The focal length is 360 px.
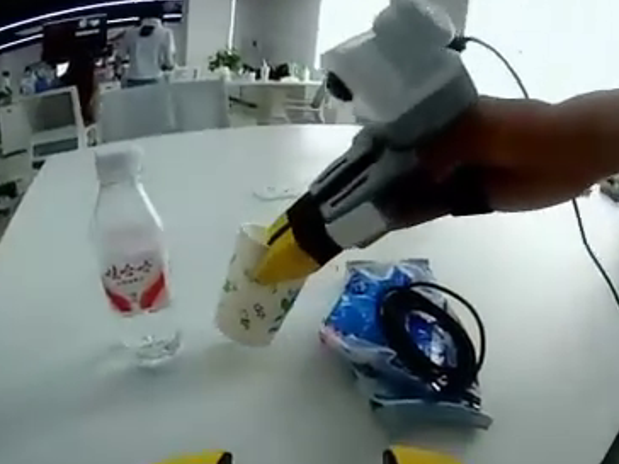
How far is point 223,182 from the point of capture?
64.9 centimetres

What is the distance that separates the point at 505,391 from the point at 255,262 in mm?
247

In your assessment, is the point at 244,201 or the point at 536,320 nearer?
the point at 536,320

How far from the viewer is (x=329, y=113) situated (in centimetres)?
387.4

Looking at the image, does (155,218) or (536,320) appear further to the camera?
(536,320)

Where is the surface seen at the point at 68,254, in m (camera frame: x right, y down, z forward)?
(-0.321, 0.015, 0.403)

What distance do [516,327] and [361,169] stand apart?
276mm

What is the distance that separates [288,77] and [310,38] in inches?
57.15

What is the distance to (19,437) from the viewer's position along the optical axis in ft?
0.563

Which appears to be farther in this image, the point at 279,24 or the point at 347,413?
the point at 279,24

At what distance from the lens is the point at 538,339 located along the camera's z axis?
33.4 centimetres

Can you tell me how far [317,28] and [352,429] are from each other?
519.4cm

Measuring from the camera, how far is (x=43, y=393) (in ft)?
0.701

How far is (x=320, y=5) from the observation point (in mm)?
4291

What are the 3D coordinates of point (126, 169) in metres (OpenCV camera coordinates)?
(-0.111, -0.042, 0.198)

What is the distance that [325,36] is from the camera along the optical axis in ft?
14.298

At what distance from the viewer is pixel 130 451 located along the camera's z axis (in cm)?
18.9

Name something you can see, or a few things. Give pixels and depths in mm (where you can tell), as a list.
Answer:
- paper cup (257,291): 244 mm
- blue plastic packet (374,316)
- white table (94,435): 193 mm
- clear water bottle (133,257)
